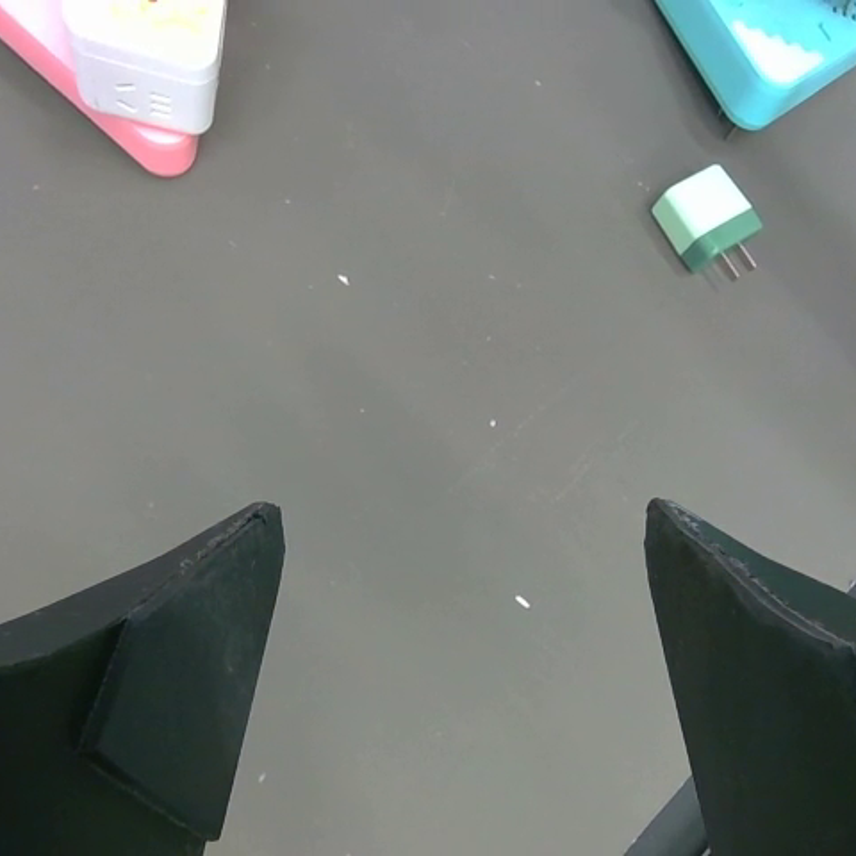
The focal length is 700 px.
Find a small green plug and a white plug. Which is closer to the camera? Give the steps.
Small green plug: at (707, 218), depth ≈ 37.2 cm
White plug: at (148, 54), depth ≈ 27.5 cm
Depths: 27.5 < 37.2
Closer to the camera: white plug
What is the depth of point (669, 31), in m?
0.426
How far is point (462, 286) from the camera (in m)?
0.370
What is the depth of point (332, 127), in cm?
37.6
